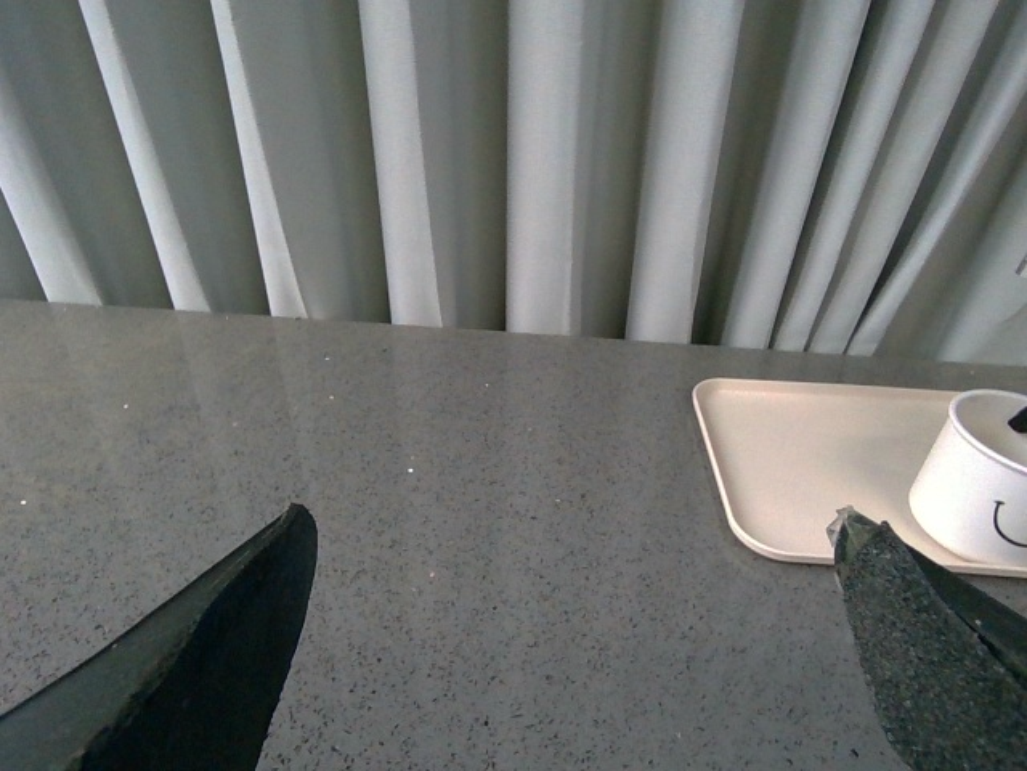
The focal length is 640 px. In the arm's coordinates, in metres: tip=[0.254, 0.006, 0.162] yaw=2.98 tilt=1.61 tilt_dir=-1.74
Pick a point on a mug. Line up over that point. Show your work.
Mug: at (974, 484)
Going straight down, the gripper lands: below the picture
Error right in the picture ≈ 0.290 m
Error up in the picture ≈ 0.246 m
Picture right, in the arm's axes = (cos(yaw), sin(yaw)) = (cos(2.98), sin(2.98)) = (-0.987, 0.161)
Picture up, in the arm's axes = (-sin(yaw), cos(yaw)) = (-0.161, -0.987)
Move = error right · picture right + error up · picture up = 0.290 · (-0.987, 0.161) + 0.246 · (-0.161, -0.987) = (-0.326, -0.196) m
Goal = tip + move = (0.254, 0.006) + (-0.326, -0.196) = (-0.072, -0.190) m
Distance to move = √((-0.326)² + (-0.196)²) = 0.380 m
Lined up to begin with (within 0.02 m)? 0.380 ≥ 0.02, so no
